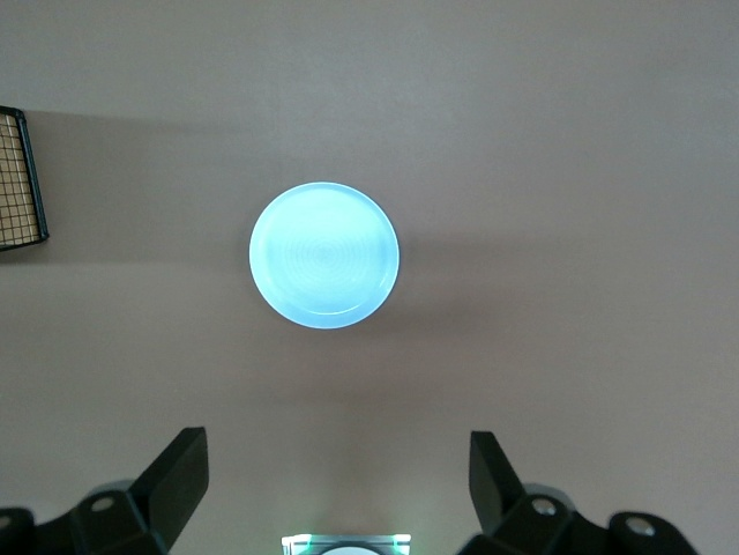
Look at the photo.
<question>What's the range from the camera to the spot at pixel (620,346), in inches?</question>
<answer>23.7 in or so.</answer>
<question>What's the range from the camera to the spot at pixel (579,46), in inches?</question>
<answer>20.2 in or so.</answer>
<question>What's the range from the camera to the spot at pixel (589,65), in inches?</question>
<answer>20.4 in or so.</answer>
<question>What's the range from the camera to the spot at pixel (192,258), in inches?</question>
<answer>22.6 in or so.</answer>
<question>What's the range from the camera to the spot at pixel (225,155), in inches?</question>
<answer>21.4 in or so.</answer>
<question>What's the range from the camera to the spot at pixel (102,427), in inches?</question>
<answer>24.8 in or so.</answer>
